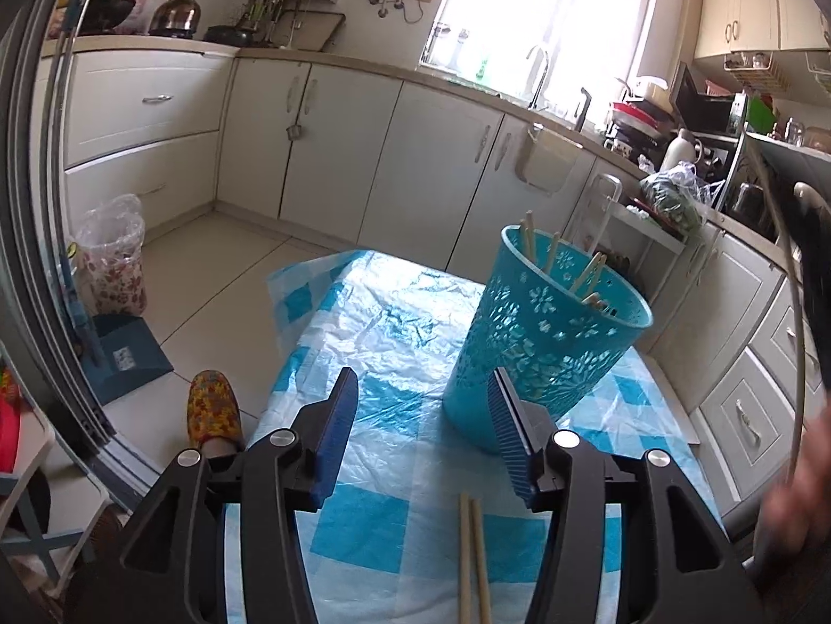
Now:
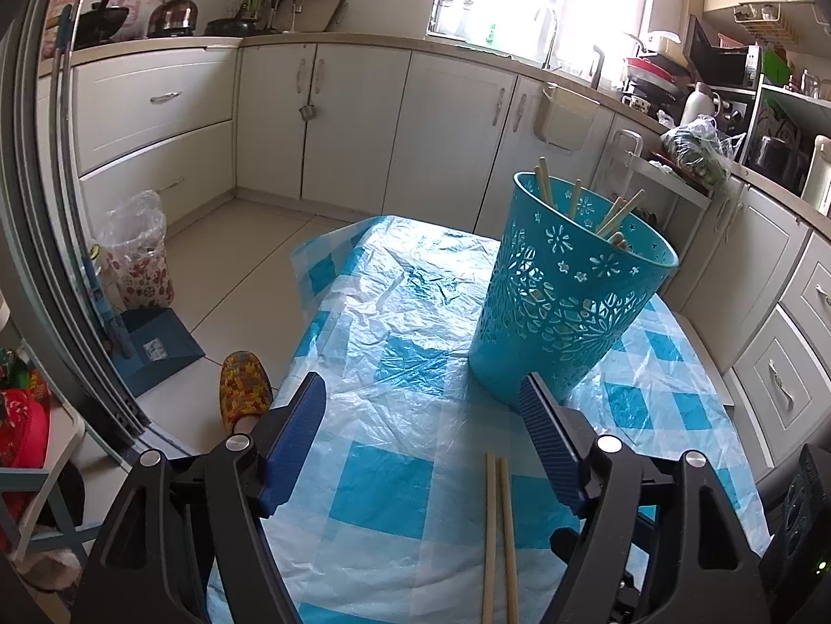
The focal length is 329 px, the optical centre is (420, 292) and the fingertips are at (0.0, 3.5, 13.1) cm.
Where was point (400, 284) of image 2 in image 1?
[378, 323]
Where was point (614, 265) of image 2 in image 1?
[593, 327]
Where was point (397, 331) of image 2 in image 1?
[374, 371]
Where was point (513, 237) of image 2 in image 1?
[497, 292]
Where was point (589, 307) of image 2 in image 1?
[566, 363]
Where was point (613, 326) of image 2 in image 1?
[587, 380]
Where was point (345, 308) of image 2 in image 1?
[325, 344]
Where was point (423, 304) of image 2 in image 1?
[399, 344]
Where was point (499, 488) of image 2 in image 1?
[472, 526]
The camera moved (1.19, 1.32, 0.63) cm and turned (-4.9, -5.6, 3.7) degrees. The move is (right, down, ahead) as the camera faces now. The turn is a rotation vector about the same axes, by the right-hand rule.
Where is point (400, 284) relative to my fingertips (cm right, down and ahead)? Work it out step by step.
Same point in image 1: (378, 323)
Lens distortion: too large to triangulate
Estimated depth ≈ 34.0 cm
Right of the camera = (x − centre x) × depth / focal length = (400 − 420) × 34.0 / 329 = -2.1 cm
Down from the camera = (y − centre y) × depth / focal length = (284 − 292) × 34.0 / 329 = -0.8 cm
From the fingertips = (right, down, depth) − fingertips = (-2.1, -0.8, 34.0) − (0.0, 3.5, 13.1) = (-2.1, -4.3, 20.9) cm
Would the fingertips close on that exact spot? no
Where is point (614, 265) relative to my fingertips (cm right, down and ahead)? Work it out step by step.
Same point in image 1: (593, 327)
Lens distortion: too large to triangulate
Estimated depth ≈ 15.1 cm
Right of the camera ≈ 10.3 cm
Down from the camera ≈ -1.4 cm
From the fingertips = (right, down, depth) − fingertips = (10.3, -1.4, 15.1) − (0.0, 3.5, 13.1) = (10.3, -4.9, 2.0) cm
Would the fingertips close on that exact spot? no
